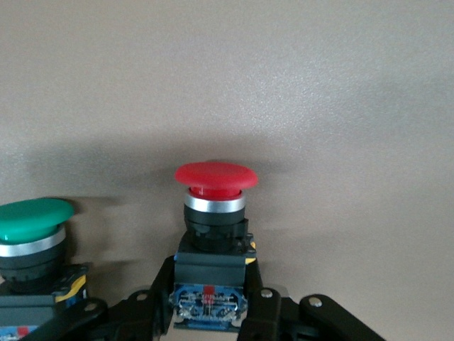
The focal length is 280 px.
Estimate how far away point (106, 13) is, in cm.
13.7
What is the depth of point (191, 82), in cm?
14.3
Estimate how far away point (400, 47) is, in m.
0.141
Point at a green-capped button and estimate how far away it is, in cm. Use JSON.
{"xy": [27, 220], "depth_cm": 12.6}
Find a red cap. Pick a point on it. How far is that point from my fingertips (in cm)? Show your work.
Where the fingertips would meet: pixel (210, 271), depth ≈ 16.4 cm
Red cap: pixel (220, 181), depth ≈ 12.2 cm
Forward = object depth - fingertip depth = 12.2 - 16.4 = -4.2 cm
Right of the fingertips ≈ 0.7 cm
Down from the fingertips ≈ -5.5 cm
Straight-line distance = sqrt(forward^2 + right^2 + down^2) = sqrt((-4.2)^2 + 0.7^2 + (-5.5)^2) = 7.0 cm
